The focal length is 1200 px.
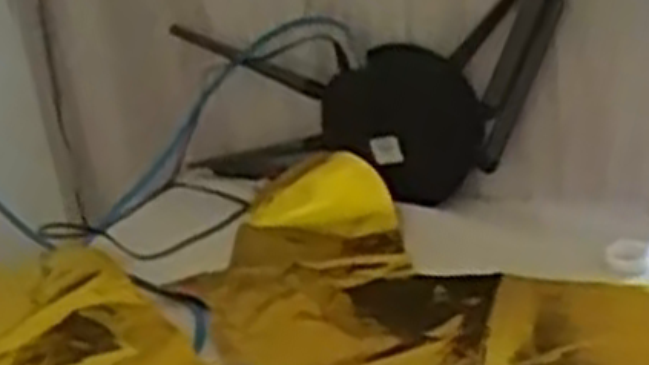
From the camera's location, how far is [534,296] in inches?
28.31

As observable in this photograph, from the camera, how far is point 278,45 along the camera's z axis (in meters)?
0.872

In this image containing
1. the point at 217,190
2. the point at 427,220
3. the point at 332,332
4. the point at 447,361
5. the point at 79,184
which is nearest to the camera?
the point at 447,361

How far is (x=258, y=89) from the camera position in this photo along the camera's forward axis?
904mm

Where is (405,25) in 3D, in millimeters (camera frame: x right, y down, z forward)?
(57, -110, 836)

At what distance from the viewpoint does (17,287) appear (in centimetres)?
85.5

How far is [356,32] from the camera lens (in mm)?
869

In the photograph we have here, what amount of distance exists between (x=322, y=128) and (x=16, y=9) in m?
0.293

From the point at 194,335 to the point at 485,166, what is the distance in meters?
0.238

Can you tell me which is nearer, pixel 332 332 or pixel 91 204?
pixel 332 332

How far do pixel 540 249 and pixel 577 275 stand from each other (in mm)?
29

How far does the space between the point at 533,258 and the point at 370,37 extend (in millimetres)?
209

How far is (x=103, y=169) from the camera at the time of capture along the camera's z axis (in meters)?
1.036

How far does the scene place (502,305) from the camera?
2.359ft

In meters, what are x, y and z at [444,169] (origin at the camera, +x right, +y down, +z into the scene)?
(0.086, -0.009, 0.857)

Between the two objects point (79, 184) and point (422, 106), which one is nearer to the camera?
point (422, 106)

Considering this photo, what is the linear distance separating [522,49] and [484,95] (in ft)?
0.149

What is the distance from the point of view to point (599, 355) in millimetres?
667

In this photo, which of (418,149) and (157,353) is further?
(418,149)

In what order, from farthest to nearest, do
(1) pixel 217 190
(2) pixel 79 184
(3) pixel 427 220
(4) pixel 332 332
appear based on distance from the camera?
1. (2) pixel 79 184
2. (1) pixel 217 190
3. (3) pixel 427 220
4. (4) pixel 332 332

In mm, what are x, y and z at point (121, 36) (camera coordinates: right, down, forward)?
(-159, -116, 963)

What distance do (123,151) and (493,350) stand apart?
17.77 inches

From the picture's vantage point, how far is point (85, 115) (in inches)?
40.30
